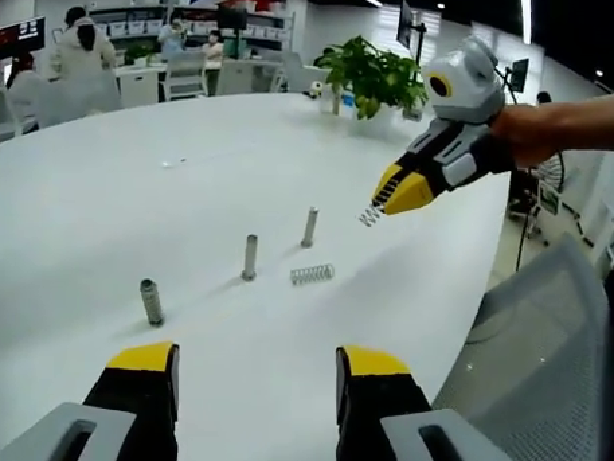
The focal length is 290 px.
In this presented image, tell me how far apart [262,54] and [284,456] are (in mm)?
6218

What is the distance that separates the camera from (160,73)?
7.750 ft

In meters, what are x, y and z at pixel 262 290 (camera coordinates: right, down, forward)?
(-0.049, 0.068, 0.311)

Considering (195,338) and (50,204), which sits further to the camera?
(50,204)

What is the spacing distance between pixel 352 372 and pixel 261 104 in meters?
1.168

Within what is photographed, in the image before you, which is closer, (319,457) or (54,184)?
(319,457)

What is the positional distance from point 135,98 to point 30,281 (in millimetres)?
2785

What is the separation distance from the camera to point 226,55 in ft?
11.288

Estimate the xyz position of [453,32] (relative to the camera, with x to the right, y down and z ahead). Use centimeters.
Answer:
(307.9, -374.8, 404.7)

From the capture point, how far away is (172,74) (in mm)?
2404

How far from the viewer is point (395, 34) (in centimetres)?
473.9

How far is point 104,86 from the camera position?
91.9 centimetres

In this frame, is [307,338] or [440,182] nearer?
[440,182]

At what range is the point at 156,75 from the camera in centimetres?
225.8

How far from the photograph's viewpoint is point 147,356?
0.082 metres

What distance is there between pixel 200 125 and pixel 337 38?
654.1 centimetres

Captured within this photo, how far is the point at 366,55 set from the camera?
77.1cm

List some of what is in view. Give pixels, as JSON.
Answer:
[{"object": "spring", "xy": [371, 211]}]
